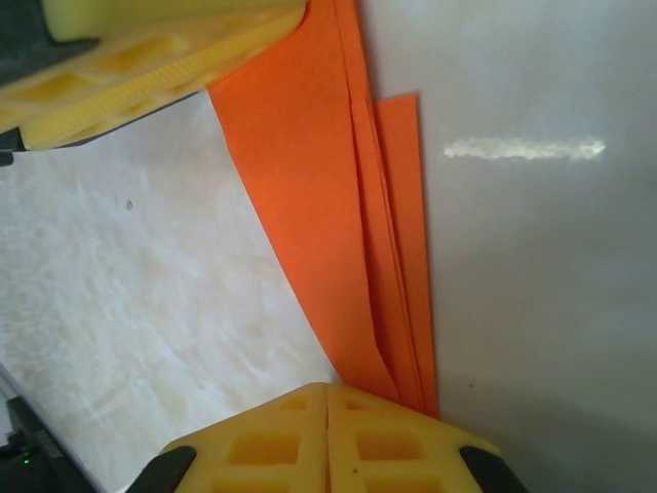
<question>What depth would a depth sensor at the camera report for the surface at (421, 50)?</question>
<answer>The depth at the surface at (421, 50) is 6.4cm.</answer>
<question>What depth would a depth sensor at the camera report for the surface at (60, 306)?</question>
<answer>The depth at the surface at (60, 306) is 21.7cm.</answer>
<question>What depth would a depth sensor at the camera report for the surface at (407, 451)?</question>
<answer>The depth at the surface at (407, 451) is 7.0cm.</answer>
